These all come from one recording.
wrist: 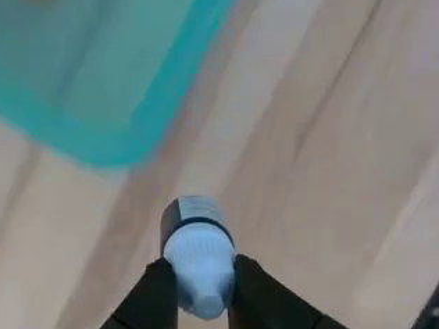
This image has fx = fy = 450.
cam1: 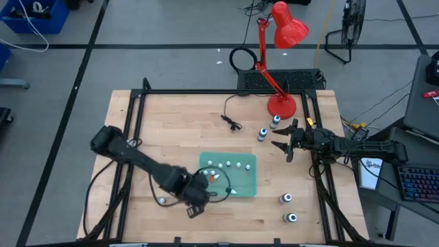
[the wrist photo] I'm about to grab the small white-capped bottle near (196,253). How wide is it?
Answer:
1.5 centimetres
